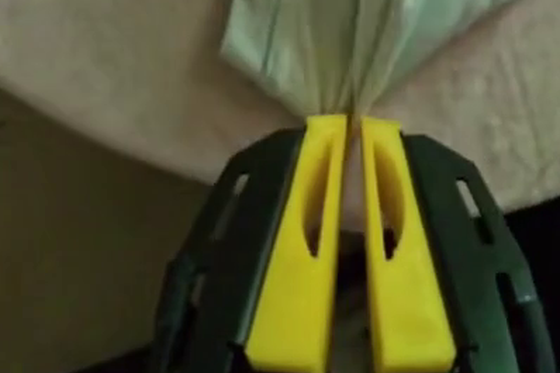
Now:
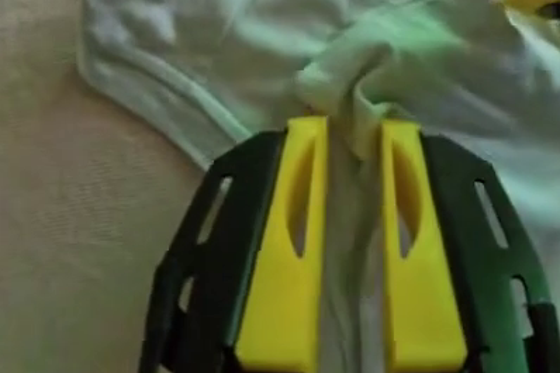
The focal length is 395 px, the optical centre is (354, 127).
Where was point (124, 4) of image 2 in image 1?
out of view
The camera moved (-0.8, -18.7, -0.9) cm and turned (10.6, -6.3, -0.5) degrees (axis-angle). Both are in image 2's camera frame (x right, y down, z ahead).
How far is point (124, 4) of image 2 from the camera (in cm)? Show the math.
In image 1: out of view, so can't triangulate
Estimated depth: about 13.6 cm
